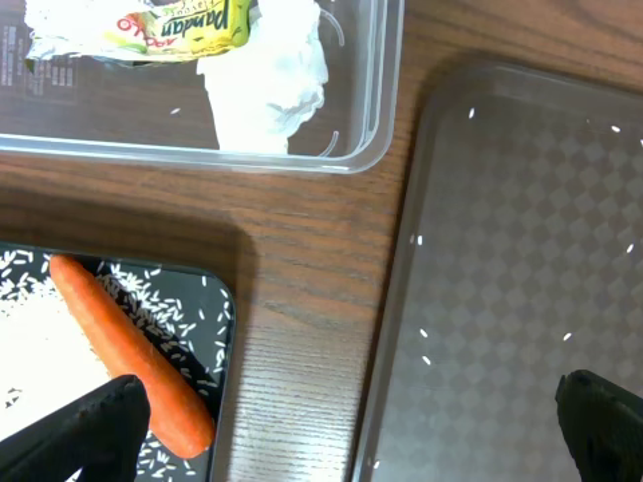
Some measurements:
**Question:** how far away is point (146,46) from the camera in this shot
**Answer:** Approximately 23.6 centimetres.

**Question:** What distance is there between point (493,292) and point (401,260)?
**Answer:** Approximately 6.5 centimetres.

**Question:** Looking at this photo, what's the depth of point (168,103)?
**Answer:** Approximately 27.3 centimetres.

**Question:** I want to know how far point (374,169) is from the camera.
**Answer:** Approximately 27.8 centimetres.

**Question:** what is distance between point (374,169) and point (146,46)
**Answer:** Approximately 14.5 centimetres.

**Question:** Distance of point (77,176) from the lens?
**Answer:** Approximately 27.4 centimetres.

